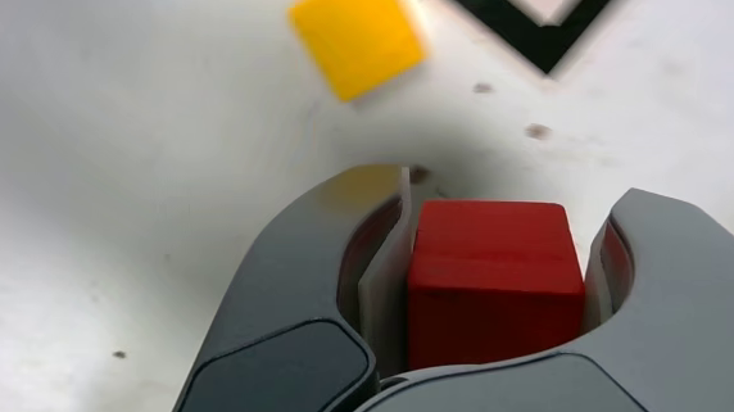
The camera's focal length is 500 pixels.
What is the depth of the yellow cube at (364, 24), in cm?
17.6
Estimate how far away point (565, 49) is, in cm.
22.5
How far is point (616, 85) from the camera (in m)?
0.236
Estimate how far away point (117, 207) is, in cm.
25.7
